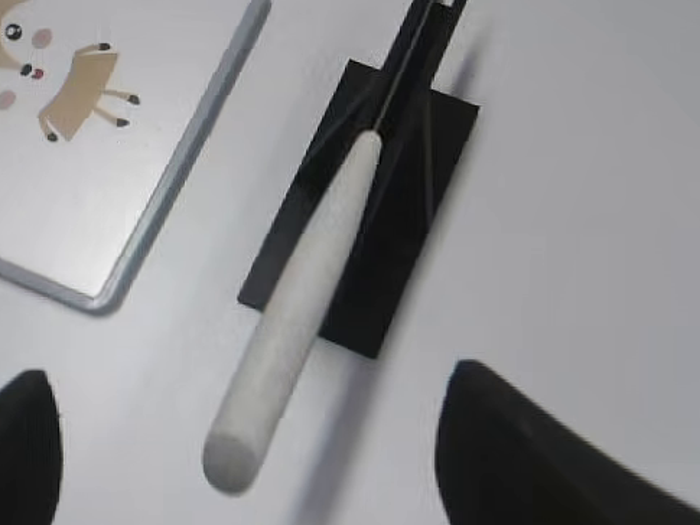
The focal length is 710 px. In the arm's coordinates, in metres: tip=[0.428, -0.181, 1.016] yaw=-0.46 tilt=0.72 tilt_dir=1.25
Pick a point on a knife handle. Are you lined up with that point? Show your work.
Knife handle: pixel (292, 319)
Going straight down, the gripper lands at: (303, 461)
Gap right in the picture ≈ 0.003 m
Gap up in the picture ≈ 0.038 m
Picture right, in the arm's axes = (cos(yaw), sin(yaw)) = (cos(-0.46), sin(-0.46)) = (0.896, -0.444)
Picture up, in the arm's axes = (-sin(yaw), cos(yaw)) = (0.444, 0.896)
Move = gap right · picture right + gap up · picture up = 0.003 · (0.896, -0.444) + 0.038 · (0.444, 0.896) = (0.020, 0.033) m
New position = tip + move = (0.428, -0.181) + (0.020, 0.033) = (0.448, -0.148) m
Distance to move = √(0.020² + 0.033²) = 0.039 m
Lined up (within 0.02 m)? 0.039 ≥ 0.02, so no
